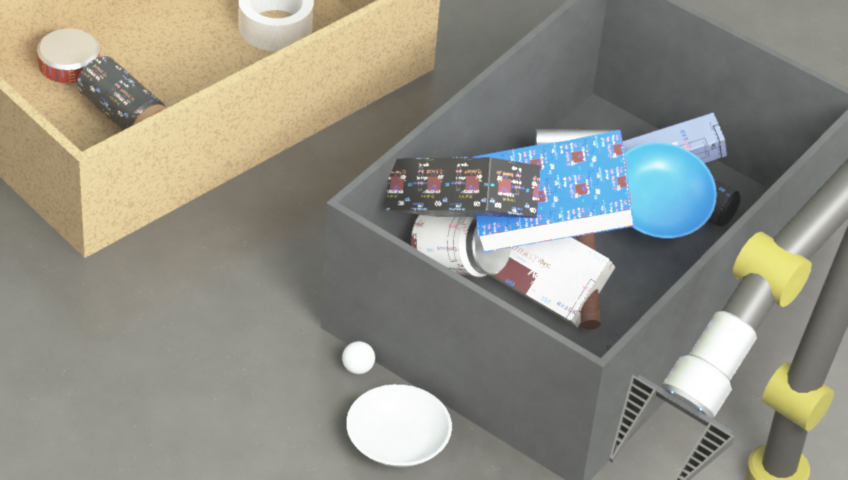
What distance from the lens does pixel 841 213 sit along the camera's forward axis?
2.478 m

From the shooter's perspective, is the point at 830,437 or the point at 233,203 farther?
the point at 233,203

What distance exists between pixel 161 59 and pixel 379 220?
531mm

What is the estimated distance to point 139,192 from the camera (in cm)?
302.1

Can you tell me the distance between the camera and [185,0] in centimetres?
338.9

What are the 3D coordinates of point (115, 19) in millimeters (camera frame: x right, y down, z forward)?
(-438, -313, 3350)

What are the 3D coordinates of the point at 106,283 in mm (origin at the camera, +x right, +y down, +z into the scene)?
(-403, 55, 2994)

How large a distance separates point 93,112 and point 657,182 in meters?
0.771

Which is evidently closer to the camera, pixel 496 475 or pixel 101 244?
pixel 496 475

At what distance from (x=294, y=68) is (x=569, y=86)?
0.390m

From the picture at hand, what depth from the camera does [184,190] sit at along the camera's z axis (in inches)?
121.47

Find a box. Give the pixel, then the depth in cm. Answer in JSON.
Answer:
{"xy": [464, 187], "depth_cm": 280.3}

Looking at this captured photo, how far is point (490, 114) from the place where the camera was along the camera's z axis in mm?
3051

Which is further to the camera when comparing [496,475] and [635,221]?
[635,221]

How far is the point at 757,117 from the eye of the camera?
3.130 metres

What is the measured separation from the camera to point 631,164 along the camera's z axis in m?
3.078

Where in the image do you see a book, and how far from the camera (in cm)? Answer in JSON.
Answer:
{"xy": [567, 192], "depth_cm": 287.1}

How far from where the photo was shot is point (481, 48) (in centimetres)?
336.0

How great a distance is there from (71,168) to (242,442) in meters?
0.411
